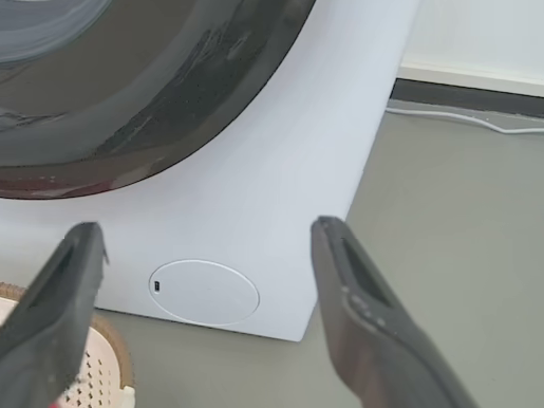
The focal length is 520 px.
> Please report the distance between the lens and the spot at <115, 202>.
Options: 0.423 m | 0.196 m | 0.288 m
0.423 m
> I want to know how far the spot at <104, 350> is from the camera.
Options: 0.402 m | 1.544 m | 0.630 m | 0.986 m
0.402 m
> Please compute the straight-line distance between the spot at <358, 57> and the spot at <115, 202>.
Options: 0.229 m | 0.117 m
0.229 m
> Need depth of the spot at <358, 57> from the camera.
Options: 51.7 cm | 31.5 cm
31.5 cm
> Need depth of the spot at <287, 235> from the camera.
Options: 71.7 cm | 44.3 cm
44.3 cm
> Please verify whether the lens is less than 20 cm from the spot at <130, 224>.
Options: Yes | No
No
